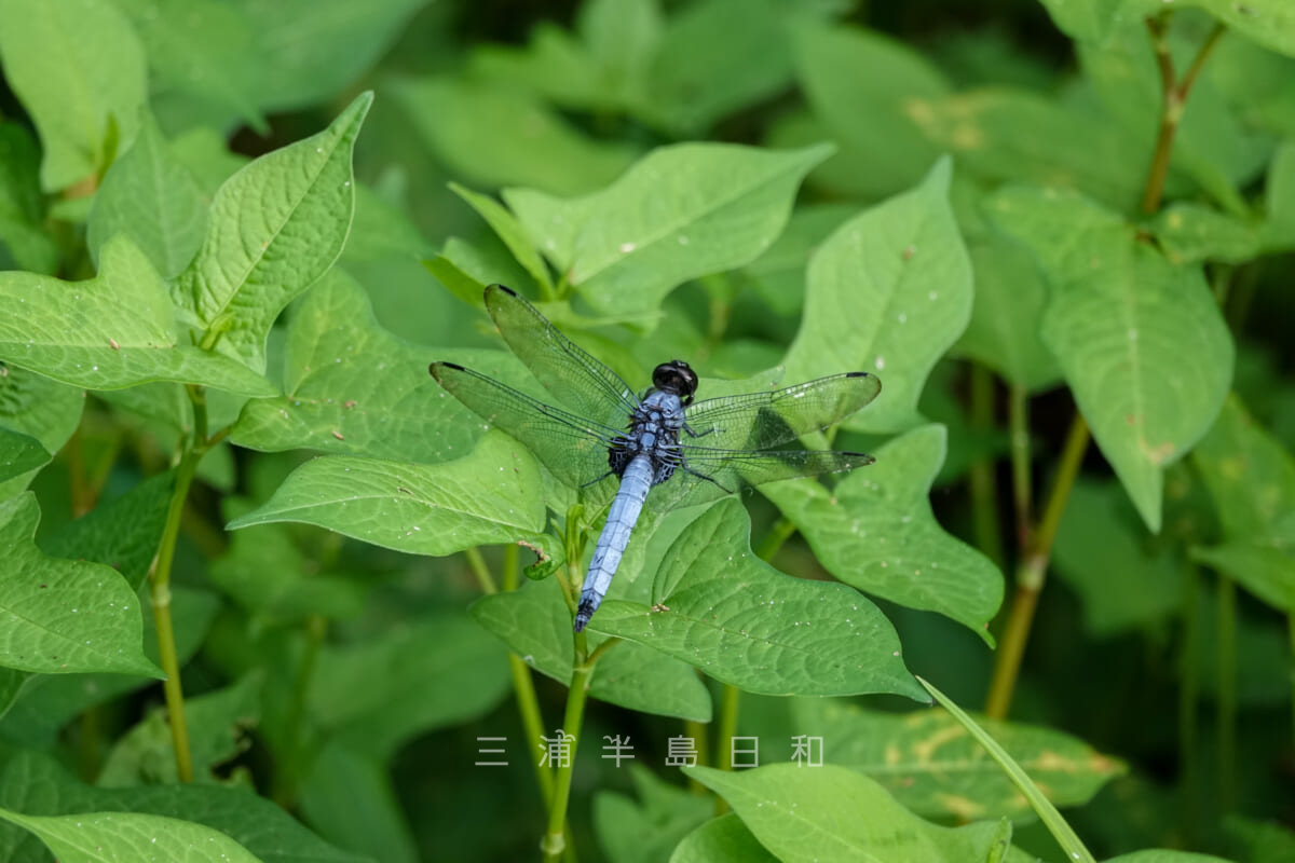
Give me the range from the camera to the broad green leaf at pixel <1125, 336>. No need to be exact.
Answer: 30 centimetres
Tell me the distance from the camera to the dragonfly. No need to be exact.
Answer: 28 centimetres
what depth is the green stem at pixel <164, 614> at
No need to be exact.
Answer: 27 centimetres
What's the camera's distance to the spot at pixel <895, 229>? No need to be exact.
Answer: 28 centimetres
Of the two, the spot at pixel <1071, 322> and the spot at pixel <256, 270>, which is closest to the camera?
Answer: the spot at pixel <256, 270>
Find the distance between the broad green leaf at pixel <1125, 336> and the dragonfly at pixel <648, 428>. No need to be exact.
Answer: 9 centimetres
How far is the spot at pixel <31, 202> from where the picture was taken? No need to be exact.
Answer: 30 centimetres
